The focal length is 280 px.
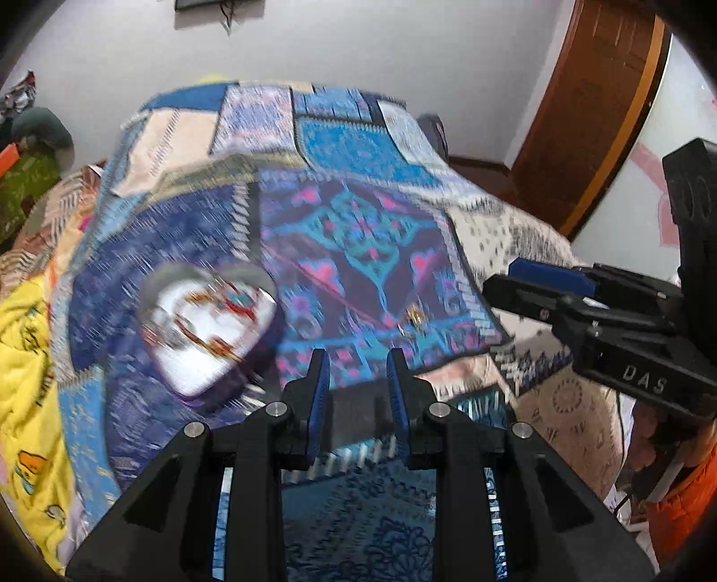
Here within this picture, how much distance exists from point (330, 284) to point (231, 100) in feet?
1.94

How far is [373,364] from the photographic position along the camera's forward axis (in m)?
0.19

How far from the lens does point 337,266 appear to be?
0.737ft

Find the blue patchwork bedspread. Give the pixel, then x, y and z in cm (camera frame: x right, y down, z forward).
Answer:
(366,232), at (0.6, -5.1, 24.3)

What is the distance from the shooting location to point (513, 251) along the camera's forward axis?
27.5 cm

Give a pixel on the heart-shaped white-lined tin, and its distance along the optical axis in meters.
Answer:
[203, 331], 0.149 meters

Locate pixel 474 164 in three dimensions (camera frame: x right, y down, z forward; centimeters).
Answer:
(87.0, -93.9, 180.7)

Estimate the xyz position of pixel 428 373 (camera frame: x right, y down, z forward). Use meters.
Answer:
(0.051, 0.062, 0.192)

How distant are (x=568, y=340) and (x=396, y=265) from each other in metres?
0.17

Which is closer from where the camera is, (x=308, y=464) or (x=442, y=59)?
(x=308, y=464)

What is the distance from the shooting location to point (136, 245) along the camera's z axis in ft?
0.62

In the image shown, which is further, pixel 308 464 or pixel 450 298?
pixel 450 298

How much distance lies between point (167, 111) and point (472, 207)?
2.099 ft

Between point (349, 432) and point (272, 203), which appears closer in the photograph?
point (349, 432)

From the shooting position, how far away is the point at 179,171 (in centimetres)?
33.9

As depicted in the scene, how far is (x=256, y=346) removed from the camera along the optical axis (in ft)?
0.49

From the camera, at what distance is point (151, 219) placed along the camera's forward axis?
0.676ft

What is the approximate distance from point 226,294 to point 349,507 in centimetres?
15.4

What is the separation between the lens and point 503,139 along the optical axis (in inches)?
65.68
